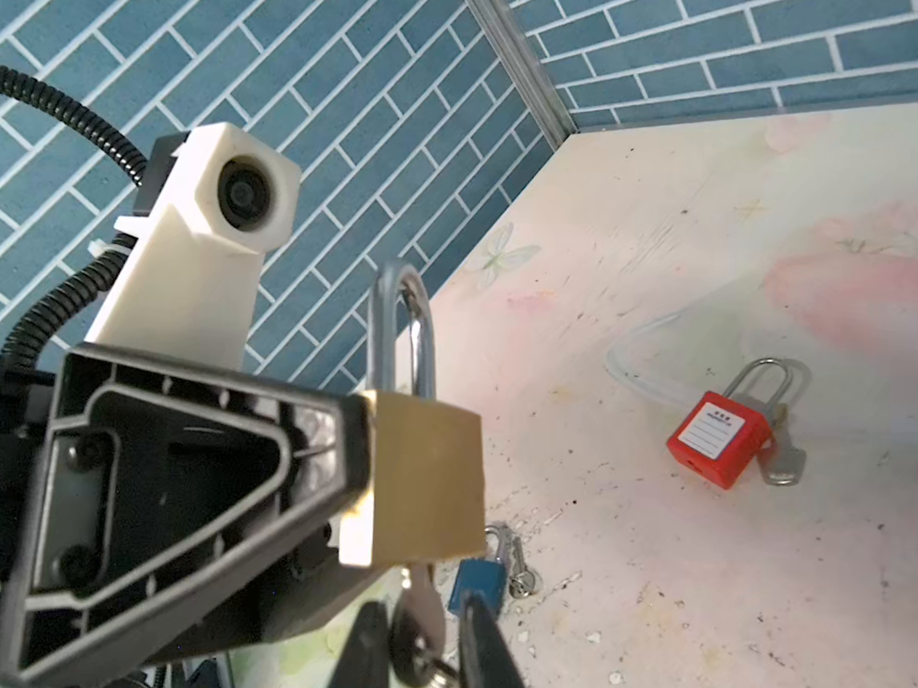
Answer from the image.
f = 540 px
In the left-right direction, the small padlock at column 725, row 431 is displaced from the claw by 193 millimetres to the right.
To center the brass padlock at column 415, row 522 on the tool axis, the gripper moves 1 millimetre to the right and 13 millimetres up.
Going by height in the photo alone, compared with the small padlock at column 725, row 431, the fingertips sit lower.
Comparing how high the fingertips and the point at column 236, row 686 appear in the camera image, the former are higher.
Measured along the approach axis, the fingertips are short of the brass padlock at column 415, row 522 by 10 millimetres.
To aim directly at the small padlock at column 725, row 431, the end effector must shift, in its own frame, down.
